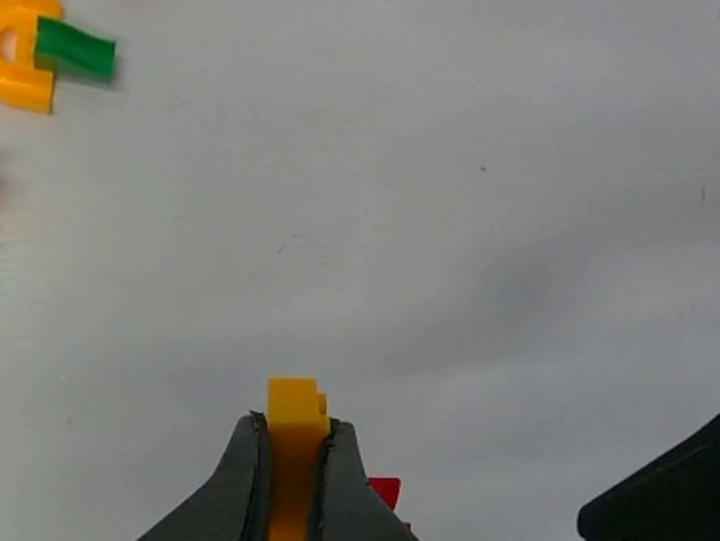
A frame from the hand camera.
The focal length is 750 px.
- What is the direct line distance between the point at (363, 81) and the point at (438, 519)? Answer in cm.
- 22.9 cm
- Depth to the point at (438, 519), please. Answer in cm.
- 38.5 cm
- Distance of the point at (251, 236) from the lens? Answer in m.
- 0.358 m
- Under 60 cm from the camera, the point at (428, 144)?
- yes
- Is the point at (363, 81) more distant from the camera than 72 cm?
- no
